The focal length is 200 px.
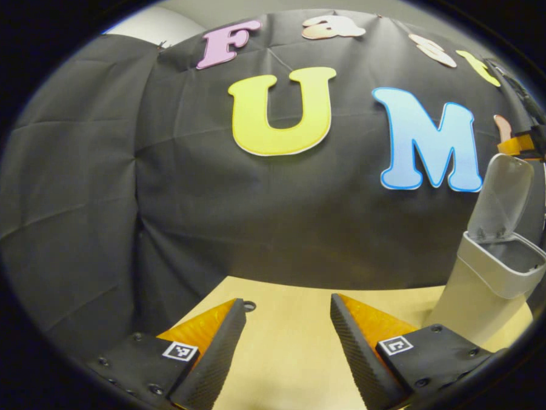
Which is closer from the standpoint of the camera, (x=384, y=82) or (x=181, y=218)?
(x=384, y=82)

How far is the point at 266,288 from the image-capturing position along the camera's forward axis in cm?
61.5

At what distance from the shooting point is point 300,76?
1.600ft

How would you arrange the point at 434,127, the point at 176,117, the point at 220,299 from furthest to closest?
the point at 176,117 > the point at 220,299 > the point at 434,127

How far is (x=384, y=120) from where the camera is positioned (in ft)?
1.360

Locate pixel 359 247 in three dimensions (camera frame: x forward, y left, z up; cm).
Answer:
(51.3, -25.1, -13.8)

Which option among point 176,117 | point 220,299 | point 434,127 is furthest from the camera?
point 176,117

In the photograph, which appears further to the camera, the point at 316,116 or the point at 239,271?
the point at 239,271

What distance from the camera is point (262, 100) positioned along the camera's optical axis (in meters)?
0.533

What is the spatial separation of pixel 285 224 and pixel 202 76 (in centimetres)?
74.8

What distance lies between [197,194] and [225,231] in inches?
6.91

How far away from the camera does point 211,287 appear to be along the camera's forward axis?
0.725 metres

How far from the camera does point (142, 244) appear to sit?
2.487 ft

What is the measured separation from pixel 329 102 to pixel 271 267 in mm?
623

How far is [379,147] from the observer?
0.433 meters

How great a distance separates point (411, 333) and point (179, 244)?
31.76 inches

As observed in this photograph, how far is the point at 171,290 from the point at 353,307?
94.8cm

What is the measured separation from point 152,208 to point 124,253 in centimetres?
28.0

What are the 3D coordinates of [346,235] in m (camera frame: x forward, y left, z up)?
(0.518, -0.209, -0.096)

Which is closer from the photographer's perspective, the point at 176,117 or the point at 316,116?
the point at 316,116

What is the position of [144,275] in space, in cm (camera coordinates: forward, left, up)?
(75.5, 65.1, -38.8)

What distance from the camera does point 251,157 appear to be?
0.562 metres

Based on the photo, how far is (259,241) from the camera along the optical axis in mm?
609
